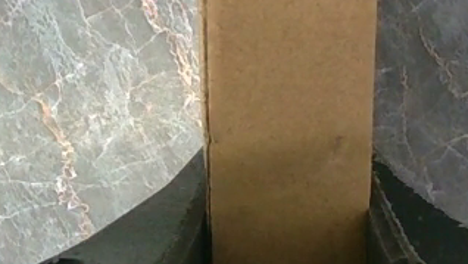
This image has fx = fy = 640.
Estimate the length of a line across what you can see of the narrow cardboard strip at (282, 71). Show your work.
Actual span ≈ 2.5 cm
Edges: (205, 69), (373, 75)
Apparent span = √((373 - 205)² + (75 - 69)²) = 168 px
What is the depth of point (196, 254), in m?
0.085
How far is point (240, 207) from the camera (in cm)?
9.6
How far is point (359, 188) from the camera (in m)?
0.098
